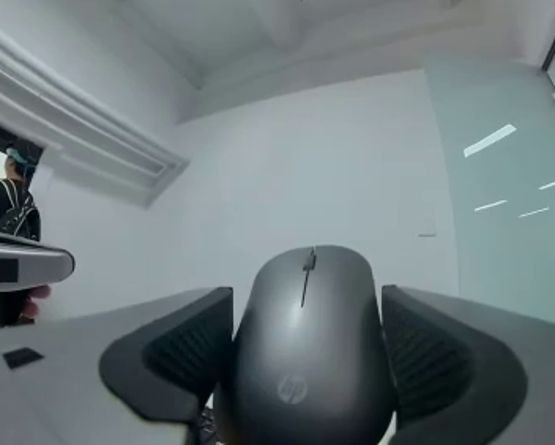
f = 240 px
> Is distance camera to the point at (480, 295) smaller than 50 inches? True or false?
true
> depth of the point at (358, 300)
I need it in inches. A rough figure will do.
4 inches
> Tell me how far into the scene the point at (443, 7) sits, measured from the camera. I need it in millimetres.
1245 millimetres
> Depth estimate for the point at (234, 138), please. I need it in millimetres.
1844 millimetres
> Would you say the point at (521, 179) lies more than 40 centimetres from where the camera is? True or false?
true
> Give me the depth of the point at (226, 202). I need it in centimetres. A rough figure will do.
174 centimetres
